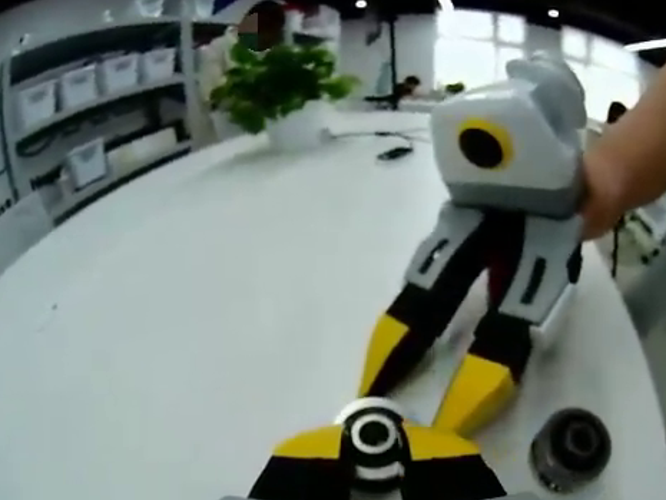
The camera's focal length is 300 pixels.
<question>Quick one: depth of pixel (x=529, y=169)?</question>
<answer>roughly 11.7 centimeters</answer>
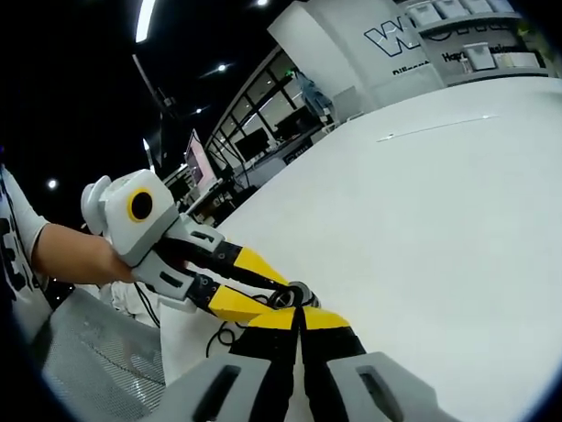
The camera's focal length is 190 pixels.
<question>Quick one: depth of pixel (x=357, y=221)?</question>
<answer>roughly 20.2 centimeters</answer>
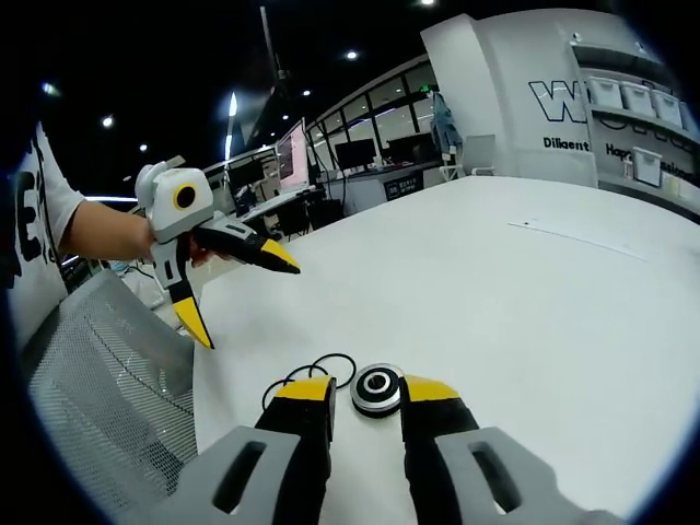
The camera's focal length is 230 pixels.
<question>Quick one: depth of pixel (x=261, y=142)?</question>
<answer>roughly 384.4 centimeters</answer>
